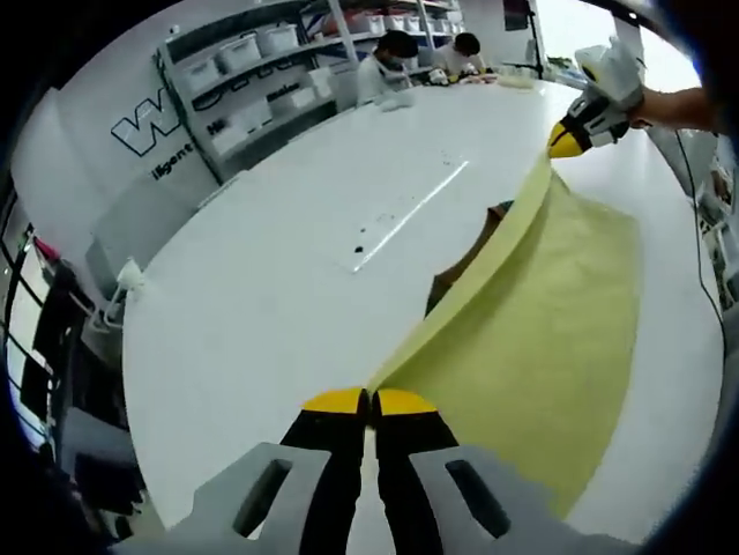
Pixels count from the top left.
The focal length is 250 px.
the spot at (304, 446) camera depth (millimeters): 61
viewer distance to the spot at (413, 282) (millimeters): 238
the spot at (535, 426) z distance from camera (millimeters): 117
